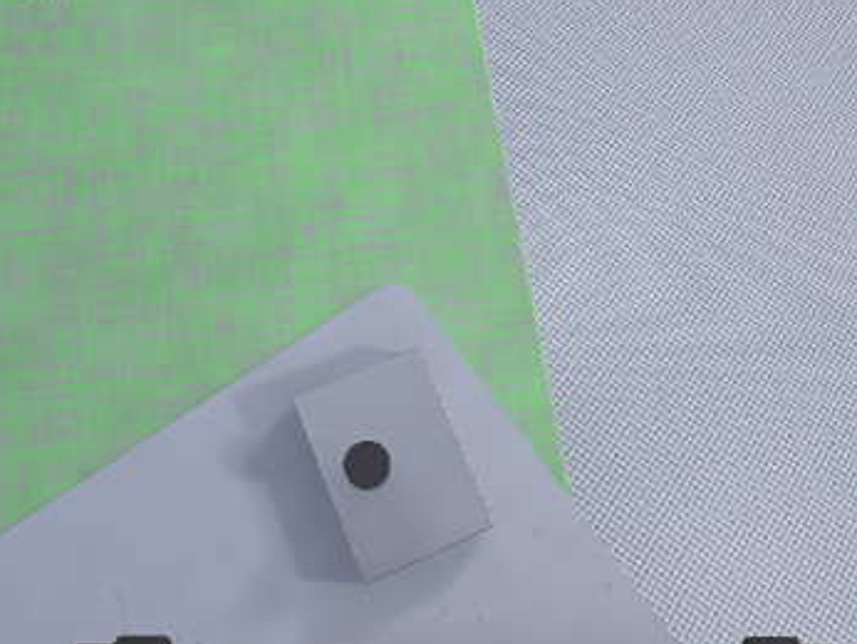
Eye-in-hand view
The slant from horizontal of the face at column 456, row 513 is 0 deg.
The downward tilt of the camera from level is 74 deg.
